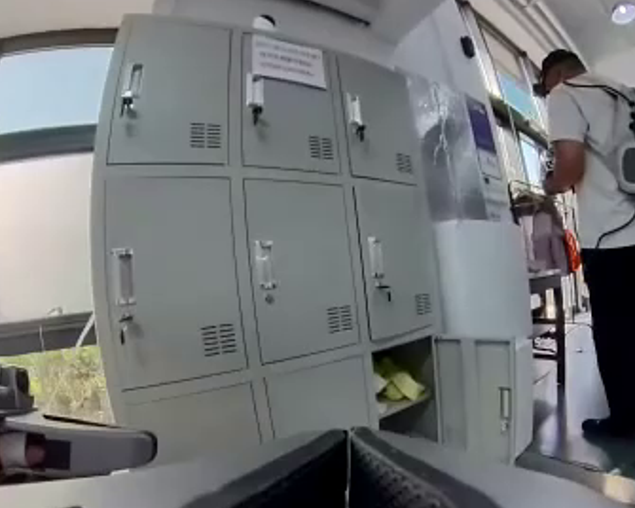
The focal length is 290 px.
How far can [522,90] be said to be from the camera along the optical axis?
3342mm

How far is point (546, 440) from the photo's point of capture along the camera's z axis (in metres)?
0.891

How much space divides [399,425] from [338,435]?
1.042 meters

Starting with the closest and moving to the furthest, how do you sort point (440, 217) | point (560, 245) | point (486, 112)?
point (440, 217)
point (560, 245)
point (486, 112)

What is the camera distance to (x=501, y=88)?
2.848 metres

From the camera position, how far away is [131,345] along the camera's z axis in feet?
1.632

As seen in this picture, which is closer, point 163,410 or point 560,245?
point 163,410

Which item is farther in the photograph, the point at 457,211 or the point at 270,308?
the point at 457,211

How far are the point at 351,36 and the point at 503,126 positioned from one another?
2214 mm

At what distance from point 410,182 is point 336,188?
0.908 feet

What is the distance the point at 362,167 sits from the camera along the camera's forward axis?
0.799m

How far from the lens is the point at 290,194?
695 mm

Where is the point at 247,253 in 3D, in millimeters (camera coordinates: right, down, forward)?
(-154, -3, 629)

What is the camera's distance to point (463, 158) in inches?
44.54

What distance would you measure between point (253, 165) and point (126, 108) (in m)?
0.317

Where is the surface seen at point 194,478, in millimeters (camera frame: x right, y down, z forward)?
(-36, 61, 64)

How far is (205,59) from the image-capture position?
2.137 ft

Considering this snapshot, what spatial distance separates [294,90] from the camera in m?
0.744

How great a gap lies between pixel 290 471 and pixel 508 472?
0.218 ft

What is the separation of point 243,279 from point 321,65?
666 millimetres

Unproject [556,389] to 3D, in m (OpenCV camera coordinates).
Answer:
(1.492, 0.828, 1.314)

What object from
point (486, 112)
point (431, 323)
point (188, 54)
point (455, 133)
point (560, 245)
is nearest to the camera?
point (188, 54)
